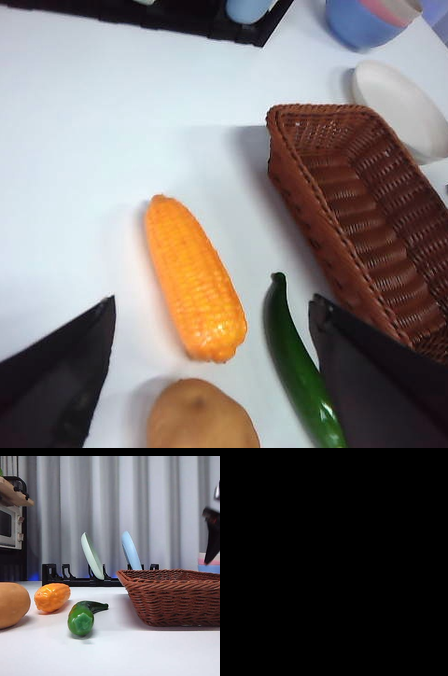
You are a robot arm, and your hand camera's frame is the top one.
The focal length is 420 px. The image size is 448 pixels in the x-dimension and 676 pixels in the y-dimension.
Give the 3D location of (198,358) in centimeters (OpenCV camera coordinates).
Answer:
(-1.7, 8.8, 27.5)

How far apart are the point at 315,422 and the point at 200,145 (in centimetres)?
27.5

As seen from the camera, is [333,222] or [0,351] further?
[333,222]

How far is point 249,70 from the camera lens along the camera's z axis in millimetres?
559

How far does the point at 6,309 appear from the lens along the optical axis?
272 millimetres

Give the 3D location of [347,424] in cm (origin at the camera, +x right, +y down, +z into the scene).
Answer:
(3.1, 5.0, 10.7)

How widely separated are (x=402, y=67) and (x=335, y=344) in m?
0.824

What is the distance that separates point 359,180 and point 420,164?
18.2 centimetres

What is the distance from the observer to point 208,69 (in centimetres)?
51.5

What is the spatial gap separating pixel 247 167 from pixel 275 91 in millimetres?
165

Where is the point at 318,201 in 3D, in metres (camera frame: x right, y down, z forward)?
(0.076, -0.018, 0.344)

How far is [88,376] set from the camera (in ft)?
0.350

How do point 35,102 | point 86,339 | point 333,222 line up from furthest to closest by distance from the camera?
point 35,102 > point 333,222 > point 86,339

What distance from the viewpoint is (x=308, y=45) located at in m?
0.677

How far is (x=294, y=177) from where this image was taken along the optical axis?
1.215 feet

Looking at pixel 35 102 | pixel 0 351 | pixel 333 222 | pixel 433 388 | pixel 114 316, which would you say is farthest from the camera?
pixel 35 102

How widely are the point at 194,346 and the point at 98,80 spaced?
0.286 m

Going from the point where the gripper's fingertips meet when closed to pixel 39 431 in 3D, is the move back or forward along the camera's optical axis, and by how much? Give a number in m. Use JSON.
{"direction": "back", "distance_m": 0.049}

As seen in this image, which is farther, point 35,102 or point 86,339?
point 35,102

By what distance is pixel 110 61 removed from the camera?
1.443ft

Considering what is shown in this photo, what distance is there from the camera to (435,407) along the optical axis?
73 mm

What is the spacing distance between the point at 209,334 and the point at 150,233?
0.090 meters

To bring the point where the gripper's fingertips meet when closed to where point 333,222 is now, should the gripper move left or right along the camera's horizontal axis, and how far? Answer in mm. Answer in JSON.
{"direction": "right", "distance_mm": 89}

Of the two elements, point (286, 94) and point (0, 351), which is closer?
point (0, 351)

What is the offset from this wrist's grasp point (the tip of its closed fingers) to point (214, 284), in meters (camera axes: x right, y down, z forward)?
(-0.003, 0.012, 0.144)

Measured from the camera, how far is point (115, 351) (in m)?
0.291

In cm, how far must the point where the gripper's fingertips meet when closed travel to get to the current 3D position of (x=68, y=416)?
5.1
